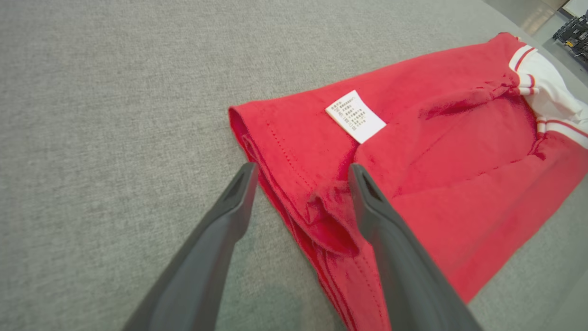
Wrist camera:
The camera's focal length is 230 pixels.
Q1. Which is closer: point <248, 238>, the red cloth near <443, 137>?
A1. point <248, 238>

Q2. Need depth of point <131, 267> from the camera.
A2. about 9.9 cm

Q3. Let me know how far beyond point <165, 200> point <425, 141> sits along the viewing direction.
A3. about 6.3 cm

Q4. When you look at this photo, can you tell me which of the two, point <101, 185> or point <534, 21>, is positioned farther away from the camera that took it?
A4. point <534, 21>

